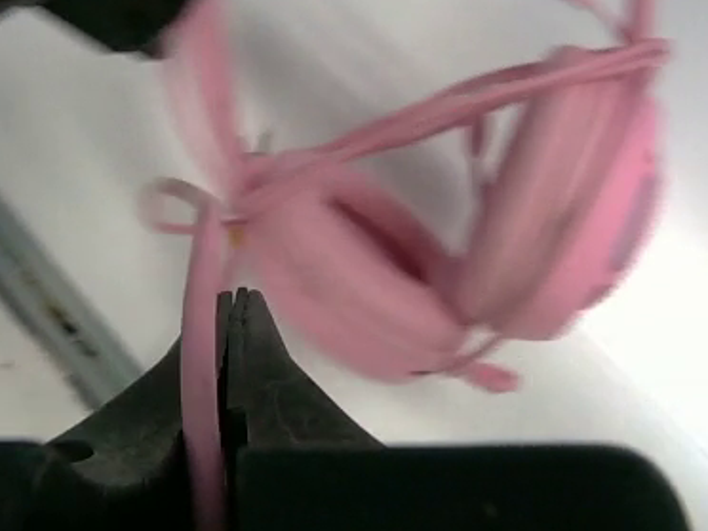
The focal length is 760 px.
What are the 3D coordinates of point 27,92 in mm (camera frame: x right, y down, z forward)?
(-190, -101, 414)

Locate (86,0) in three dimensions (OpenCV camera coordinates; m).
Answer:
(-0.078, -0.077, 0.207)

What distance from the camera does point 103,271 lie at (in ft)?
1.317

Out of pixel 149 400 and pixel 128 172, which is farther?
pixel 128 172

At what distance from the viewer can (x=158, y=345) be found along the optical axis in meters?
0.396

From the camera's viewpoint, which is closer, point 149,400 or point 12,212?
point 149,400

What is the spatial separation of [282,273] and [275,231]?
0.057 feet

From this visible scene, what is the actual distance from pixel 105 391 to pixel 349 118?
0.196 meters

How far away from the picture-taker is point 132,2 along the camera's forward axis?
0.207 m

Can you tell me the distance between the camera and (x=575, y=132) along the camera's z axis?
0.252 m

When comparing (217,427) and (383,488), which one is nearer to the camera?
(383,488)

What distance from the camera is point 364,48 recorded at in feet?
1.357

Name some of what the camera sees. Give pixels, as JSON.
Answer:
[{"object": "thin pink cable", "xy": [206, 261]}]

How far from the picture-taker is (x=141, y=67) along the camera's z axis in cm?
41.5

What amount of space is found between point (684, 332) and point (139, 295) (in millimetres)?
277

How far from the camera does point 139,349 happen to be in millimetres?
395

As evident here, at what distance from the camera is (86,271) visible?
40.2 centimetres

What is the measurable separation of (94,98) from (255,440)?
1.247 feet
